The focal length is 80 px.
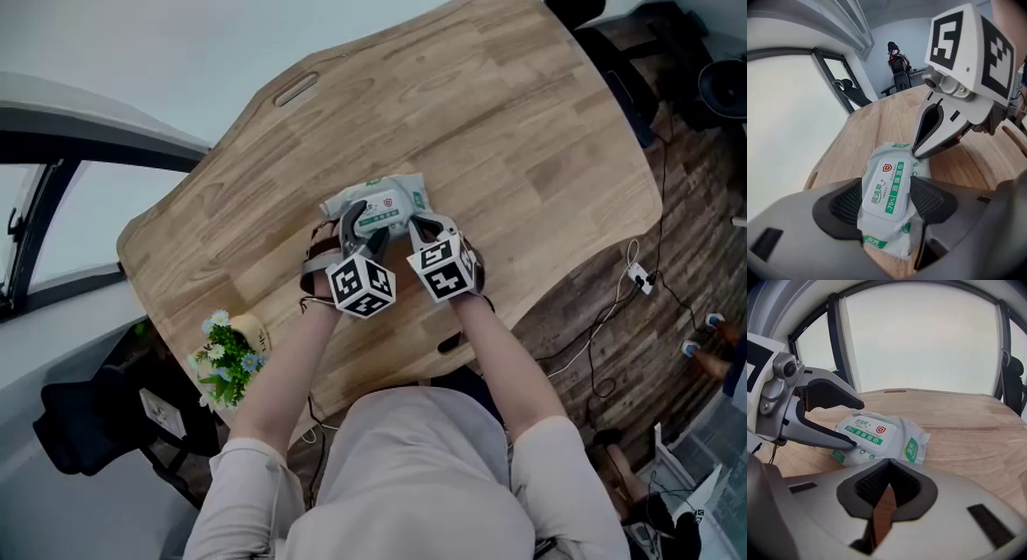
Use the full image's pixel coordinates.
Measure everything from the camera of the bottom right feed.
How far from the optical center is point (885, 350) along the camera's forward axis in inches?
23.67

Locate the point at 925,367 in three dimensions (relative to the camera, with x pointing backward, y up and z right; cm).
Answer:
(-62.1, 47.1, 33.6)

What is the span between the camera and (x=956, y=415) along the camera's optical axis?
20.4 cm

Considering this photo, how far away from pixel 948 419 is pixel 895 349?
725 millimetres

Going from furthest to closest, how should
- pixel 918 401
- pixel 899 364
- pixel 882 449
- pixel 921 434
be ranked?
pixel 899 364, pixel 918 401, pixel 921 434, pixel 882 449

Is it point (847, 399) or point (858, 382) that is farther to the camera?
point (858, 382)

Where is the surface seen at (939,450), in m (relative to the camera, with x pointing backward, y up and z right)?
(-0.132, -0.056, 0.096)

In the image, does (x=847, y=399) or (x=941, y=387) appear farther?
(x=941, y=387)

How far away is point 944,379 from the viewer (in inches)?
25.13

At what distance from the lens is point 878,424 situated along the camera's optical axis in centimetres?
15.0

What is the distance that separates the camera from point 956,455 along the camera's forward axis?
0.379 ft

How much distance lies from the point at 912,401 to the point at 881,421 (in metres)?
0.203

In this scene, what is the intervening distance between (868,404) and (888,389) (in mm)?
217

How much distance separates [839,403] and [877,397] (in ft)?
0.872

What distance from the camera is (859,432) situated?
134 millimetres

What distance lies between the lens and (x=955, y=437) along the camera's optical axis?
146 mm

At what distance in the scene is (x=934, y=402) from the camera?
0.935 feet
